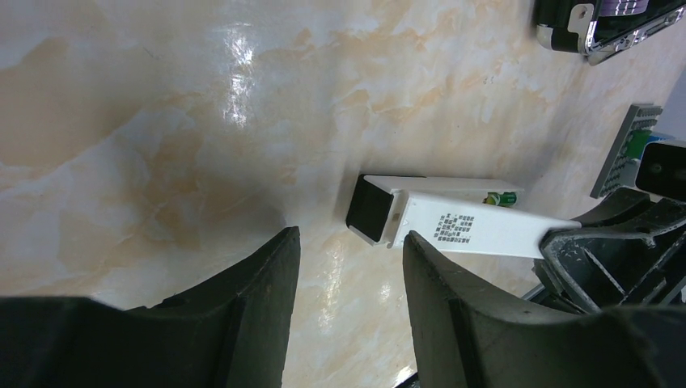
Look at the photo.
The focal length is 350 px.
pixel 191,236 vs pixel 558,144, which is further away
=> pixel 558,144
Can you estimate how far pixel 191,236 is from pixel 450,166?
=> 155 millimeters
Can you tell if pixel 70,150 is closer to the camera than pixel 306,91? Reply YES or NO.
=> YES
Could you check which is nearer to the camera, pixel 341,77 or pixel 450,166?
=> pixel 341,77
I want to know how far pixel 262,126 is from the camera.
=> 126 millimeters
